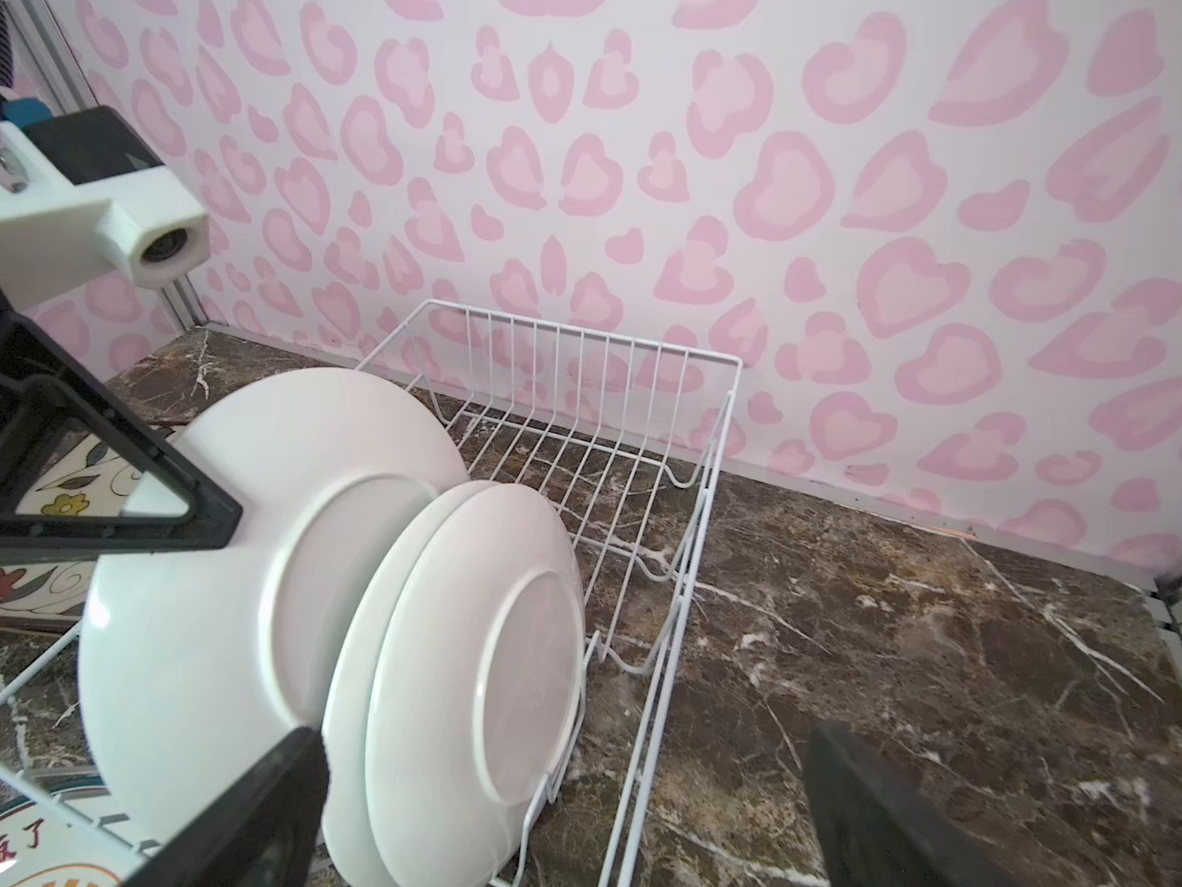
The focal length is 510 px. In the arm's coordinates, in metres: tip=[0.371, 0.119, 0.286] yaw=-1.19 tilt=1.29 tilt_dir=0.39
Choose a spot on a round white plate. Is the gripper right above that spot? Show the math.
Round white plate: pixel (213, 632)
Where the gripper would land: below the image
Gap right in the image ≈ -0.120 m
Gap up in the image ≈ 0.053 m
Image right, in the arm's axes = (cos(yaw), sin(yaw)) = (cos(-1.19), sin(-1.19)) = (0.372, -0.928)
Image up, in the arm's axes = (-sin(yaw), cos(yaw)) = (0.928, 0.372)
Move = gap right * image right + gap up * image up = -0.120 * (0.372, -0.928) + 0.053 * (0.928, 0.372) = (0.005, 0.131) m
Goal = tip + move = (0.371, 0.119) + (0.005, 0.131) = (0.376, 0.250) m
Distance to move = sqrt(0.005^2 + 0.131^2) = 0.131 m
Lined up (within 0.02 m)? 0.131 >= 0.02, so no
